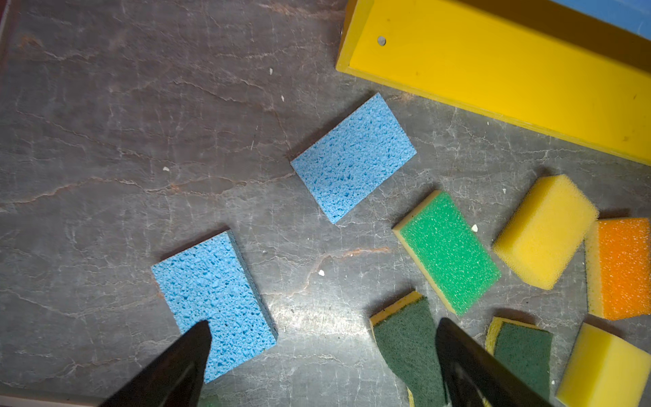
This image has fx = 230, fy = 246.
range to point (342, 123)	9.5 in
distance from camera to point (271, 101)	9.7 in
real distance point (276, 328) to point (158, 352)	4.6 in
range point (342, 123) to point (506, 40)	8.7 in
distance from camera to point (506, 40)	10.6 in
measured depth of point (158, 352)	9.0 in
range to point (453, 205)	9.9 in
